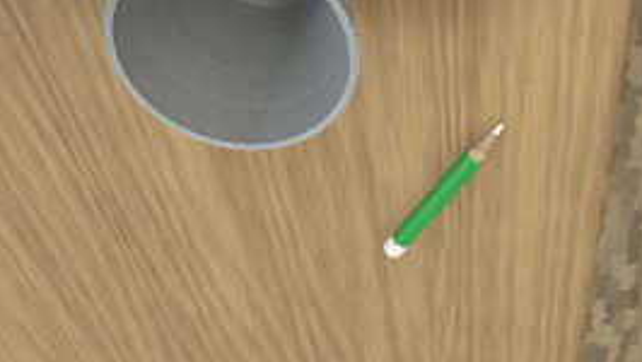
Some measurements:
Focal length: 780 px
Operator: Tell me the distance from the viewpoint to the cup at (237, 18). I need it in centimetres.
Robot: I'd say 33.8 cm.
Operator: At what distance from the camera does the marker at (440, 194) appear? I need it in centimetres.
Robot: That's 40.3 cm.
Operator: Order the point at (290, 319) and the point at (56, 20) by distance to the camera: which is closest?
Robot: Looks like the point at (56, 20).
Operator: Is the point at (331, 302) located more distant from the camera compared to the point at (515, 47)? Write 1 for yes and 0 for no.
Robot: 1
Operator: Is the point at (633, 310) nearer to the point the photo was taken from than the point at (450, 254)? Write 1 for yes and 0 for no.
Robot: 0
